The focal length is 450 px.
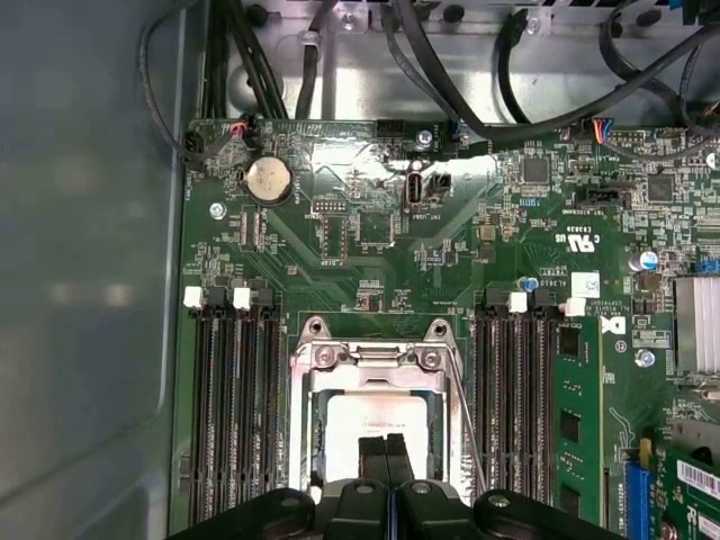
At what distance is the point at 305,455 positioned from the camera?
0.195 metres

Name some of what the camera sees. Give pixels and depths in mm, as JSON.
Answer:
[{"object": "cover", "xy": [378, 362], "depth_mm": 194}, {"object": "cpu", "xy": [371, 417], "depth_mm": 190}]

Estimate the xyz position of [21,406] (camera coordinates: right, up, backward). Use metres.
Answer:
(-0.086, -0.034, -0.112)

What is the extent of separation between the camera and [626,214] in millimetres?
205

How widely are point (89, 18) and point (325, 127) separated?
100 millimetres

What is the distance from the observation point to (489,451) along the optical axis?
0.195 m

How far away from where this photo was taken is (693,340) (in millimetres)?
190

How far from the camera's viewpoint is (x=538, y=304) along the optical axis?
7.21 inches

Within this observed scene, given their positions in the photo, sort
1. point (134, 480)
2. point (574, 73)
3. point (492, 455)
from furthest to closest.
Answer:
1. point (574, 73)
2. point (492, 455)
3. point (134, 480)

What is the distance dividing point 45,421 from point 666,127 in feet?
0.883

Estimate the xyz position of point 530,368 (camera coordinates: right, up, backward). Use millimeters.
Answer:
(76, -41, -195)

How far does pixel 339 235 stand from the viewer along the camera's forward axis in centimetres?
20.4

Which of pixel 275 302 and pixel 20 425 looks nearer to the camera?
pixel 20 425

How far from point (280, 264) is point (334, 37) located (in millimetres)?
121

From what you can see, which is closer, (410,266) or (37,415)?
(37,415)

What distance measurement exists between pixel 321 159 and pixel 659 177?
158 mm

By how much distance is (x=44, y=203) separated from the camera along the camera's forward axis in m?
0.118

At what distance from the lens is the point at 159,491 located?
0.191 meters
